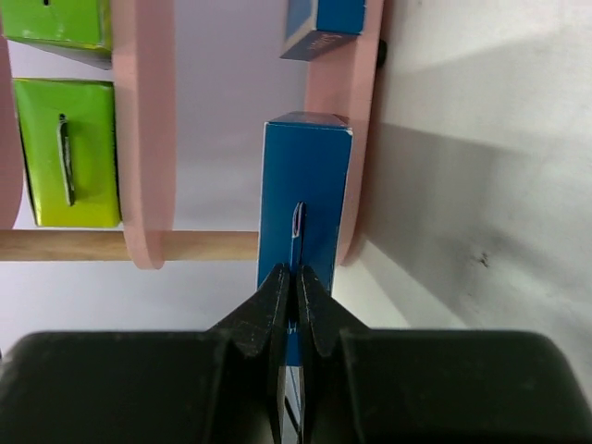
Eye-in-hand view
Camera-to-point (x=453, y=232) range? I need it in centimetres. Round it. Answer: 19 cm
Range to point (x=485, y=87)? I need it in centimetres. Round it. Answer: 17 cm
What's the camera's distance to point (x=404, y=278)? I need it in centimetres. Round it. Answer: 24 cm
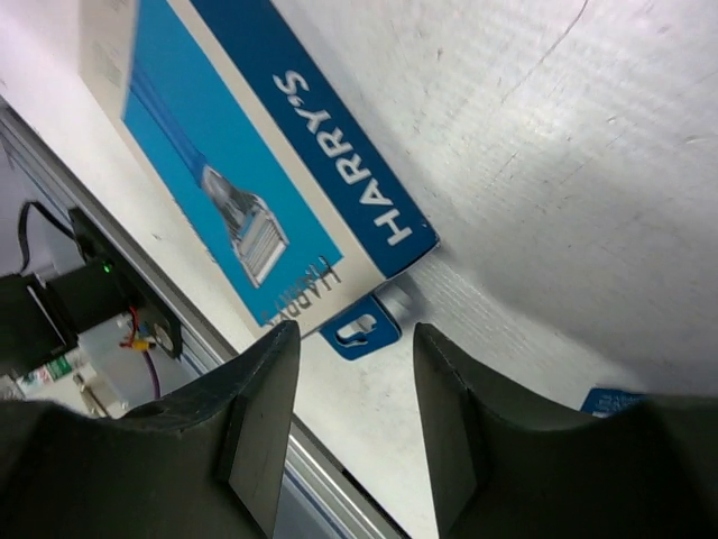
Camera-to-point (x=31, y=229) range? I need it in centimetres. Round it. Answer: 64 cm
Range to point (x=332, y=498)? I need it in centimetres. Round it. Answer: 35 cm
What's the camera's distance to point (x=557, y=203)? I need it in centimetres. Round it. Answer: 13 cm
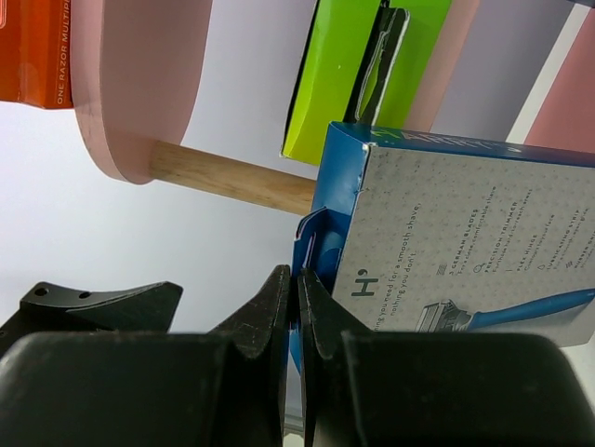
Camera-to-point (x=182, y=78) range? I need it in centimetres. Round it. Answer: 30 cm
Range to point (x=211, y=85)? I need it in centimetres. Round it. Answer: 47 cm
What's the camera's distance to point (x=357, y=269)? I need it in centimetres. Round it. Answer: 14 cm
